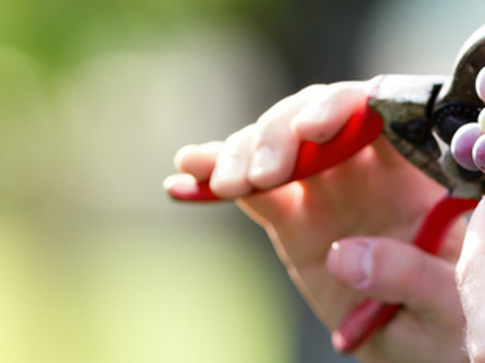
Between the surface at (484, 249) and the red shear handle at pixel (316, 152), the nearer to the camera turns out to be the surface at (484, 249).
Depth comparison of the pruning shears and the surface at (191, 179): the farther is the surface at (191, 179).
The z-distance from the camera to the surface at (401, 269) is 23 inches.
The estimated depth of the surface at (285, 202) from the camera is 25 inches.
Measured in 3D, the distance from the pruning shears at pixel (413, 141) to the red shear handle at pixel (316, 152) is 2 inches.
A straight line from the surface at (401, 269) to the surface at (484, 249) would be 6 inches long.
